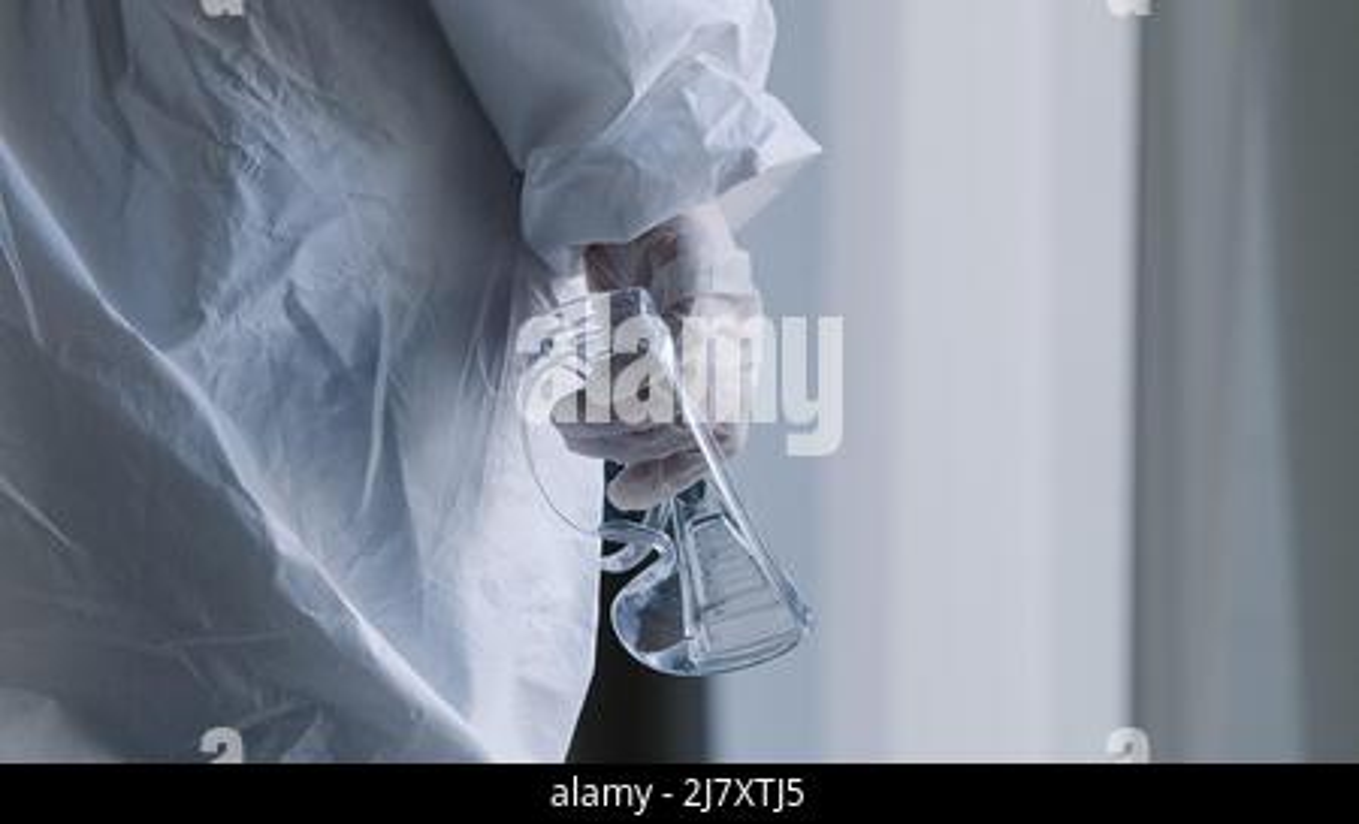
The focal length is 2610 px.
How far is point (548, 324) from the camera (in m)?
1.000
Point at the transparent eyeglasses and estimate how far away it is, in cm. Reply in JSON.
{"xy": [681, 535], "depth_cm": 101.9}
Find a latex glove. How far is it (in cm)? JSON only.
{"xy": [702, 345], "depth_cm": 98.5}
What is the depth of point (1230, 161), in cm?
111.2
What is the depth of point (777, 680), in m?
1.301
